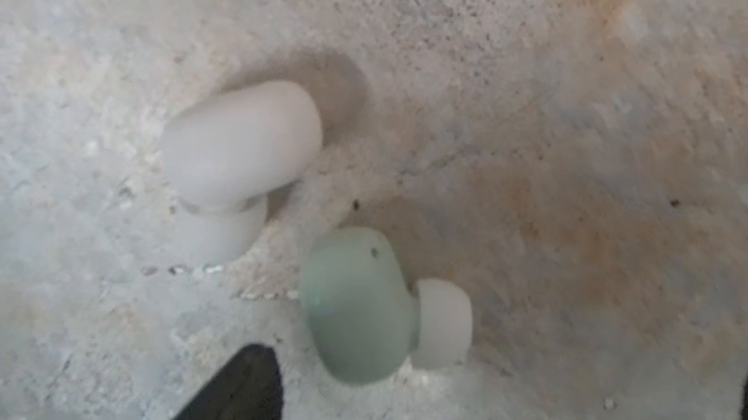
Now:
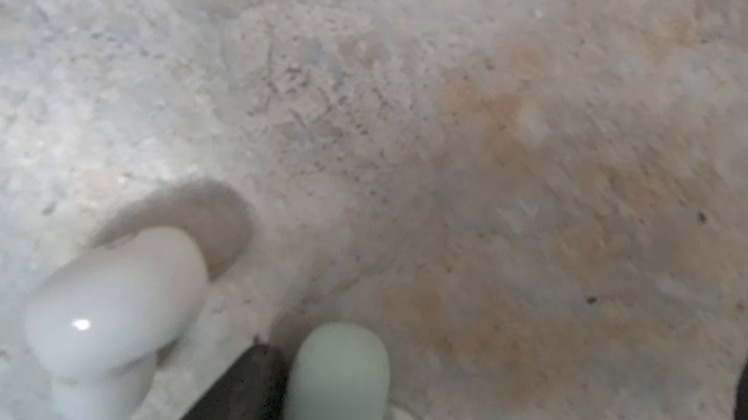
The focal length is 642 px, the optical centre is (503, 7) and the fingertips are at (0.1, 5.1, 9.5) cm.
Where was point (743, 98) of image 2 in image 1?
out of view
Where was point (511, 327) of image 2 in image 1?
[595, 221]
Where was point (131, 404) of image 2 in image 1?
[240, 249]
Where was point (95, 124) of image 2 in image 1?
out of view
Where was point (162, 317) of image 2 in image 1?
[279, 162]
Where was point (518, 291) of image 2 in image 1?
[605, 186]
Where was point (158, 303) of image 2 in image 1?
[276, 149]
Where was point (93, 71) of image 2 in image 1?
out of view
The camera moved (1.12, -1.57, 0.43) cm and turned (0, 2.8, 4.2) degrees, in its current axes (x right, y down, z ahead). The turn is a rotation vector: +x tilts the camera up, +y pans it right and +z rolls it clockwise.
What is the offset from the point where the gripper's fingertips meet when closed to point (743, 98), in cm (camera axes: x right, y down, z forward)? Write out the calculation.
In image 1: out of view, so can't triangulate
Depth by eye ≈ 10.1 cm
Right of the camera = (x - centre x) · depth / focal length = (743 - 503) · 10.1 / 642 = 3.8 cm
Down from the camera = (y - centre y) · depth / focal length = (98 - 7) · 10.1 / 642 = 1.4 cm
Offset = (right, down, depth) - fingertips = (3.8, 1.4, 10.1) - (0.1, 5.1, 9.5) = (3.7, -3.7, 0.6) cm
Would the fingertips close on that exact spot? no
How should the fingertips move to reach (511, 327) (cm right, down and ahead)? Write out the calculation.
In image 1: (595, 221)
Lens distortion: small
Without the rotation = (595, 221) rotated by (0, -2.8, -4.2) degrees = (578, 214)
Disparity in y = 214 - 327 = -113 px
Pixels from centre = 214 - 7 = 207 px
Depth = (focal length · move down - pixels from centre · move ahead) / disparity = (642 · (-1.57) - 207 · 0.43) / (-113) = (-1007.94 - 89.01) / (-113) = -1096.95 / (-113) = 9.7 cm
Right of the camera ≈ 0.1 cm
Down from the camera ≈ 4.5 cm
Offset = (right, down, depth) - fingertips = (0.1, 4.5, 9.7) - (0.1, 5.1, 9.5) = (0.0, -0.6, 0.2) cm
Would the fingertips close on that exact spot? yes
